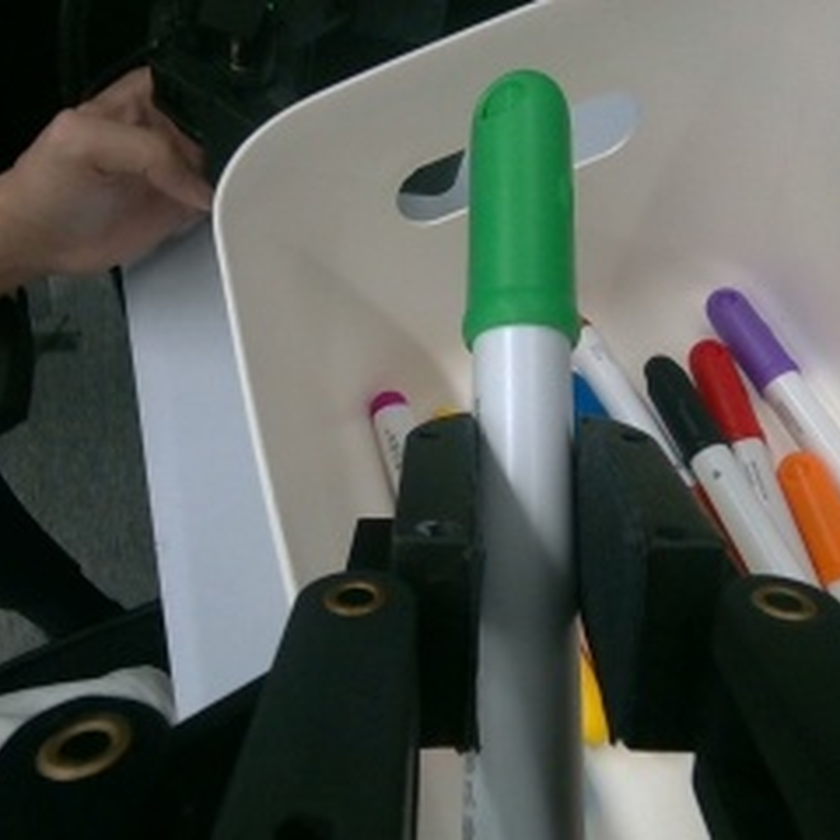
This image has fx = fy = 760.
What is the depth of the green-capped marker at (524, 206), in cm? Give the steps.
Physical size ≈ 1.7 cm
Edge pixels: (470, 209), (571, 205)
Apparent size = √((571 - 470)² + (209 - 205)²) = 101 px
Distance = focal length · physical size / apparent size = 760 · 1.7 / 101 = 12.8 cm
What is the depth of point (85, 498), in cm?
116.6
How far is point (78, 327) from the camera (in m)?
1.341
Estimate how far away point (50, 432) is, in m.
1.240
